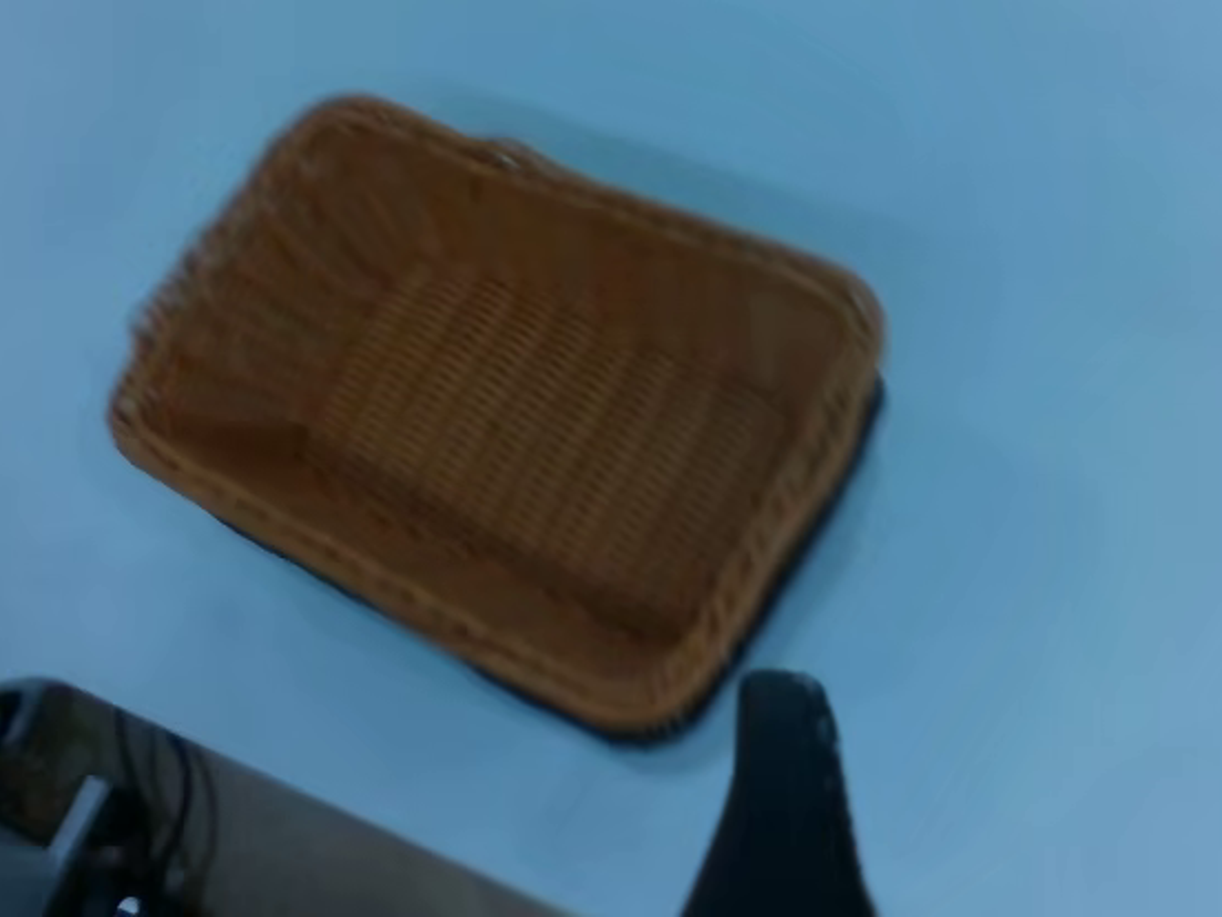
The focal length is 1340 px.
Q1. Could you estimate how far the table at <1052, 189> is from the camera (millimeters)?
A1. 672 mm from the camera.

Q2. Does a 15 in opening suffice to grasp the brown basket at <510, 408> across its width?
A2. yes

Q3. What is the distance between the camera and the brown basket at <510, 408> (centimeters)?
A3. Maybe 65.1 cm.

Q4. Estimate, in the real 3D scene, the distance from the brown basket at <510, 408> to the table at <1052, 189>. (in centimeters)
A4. They're about 29.0 cm apart.

